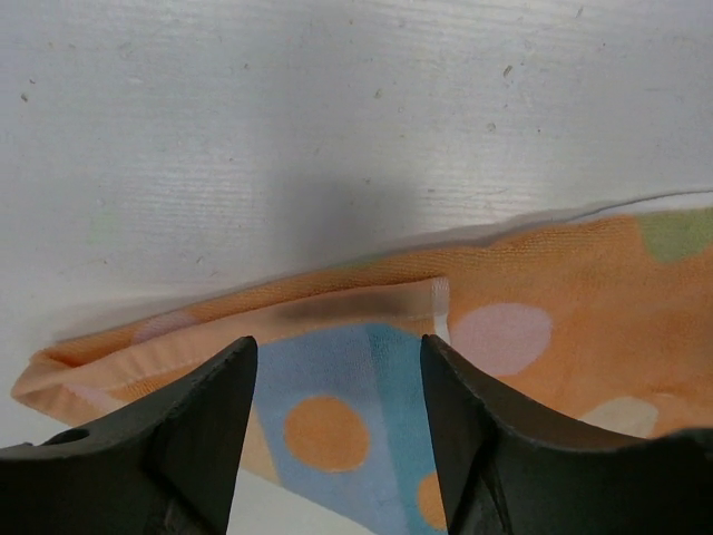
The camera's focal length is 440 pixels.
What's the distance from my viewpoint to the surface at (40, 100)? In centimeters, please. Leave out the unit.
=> 14.5
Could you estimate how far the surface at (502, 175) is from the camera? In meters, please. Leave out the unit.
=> 0.162
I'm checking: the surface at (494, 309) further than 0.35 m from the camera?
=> no
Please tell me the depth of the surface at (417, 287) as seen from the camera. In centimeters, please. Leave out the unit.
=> 17.8
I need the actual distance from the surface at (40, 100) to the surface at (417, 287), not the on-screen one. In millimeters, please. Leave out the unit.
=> 149
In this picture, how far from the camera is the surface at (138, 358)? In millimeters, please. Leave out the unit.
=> 180
